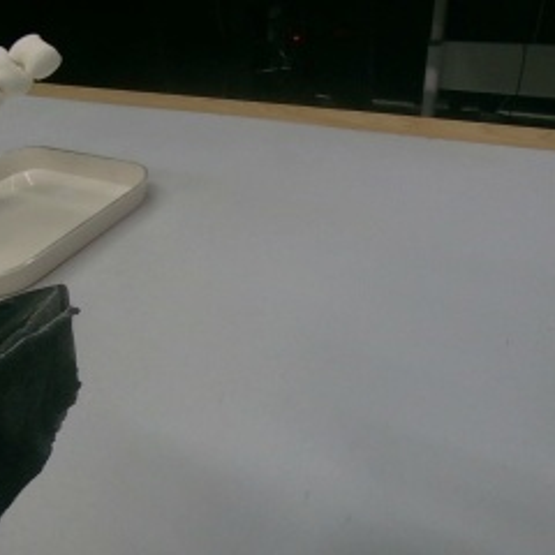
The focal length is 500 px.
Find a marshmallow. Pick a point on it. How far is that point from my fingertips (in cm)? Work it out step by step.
Where the fingertips would meet: pixel (306, 315), depth ≈ 11.2 cm
Marshmallow: pixel (35, 54), depth ≈ 31.1 cm
Ahead = object depth − fingertip depth = 31.1 − 11.2 = 19.9 cm
Right of the fingertips ≈ -15.3 cm
Down from the fingertips ≈ -14.8 cm
Straight-line distance = √(ahead² + right² + down²) = √(19.9² + (-15.3)² + (-14.8)²) = 29.1 cm
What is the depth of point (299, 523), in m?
0.17
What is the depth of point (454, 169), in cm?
36.5
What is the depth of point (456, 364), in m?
0.22
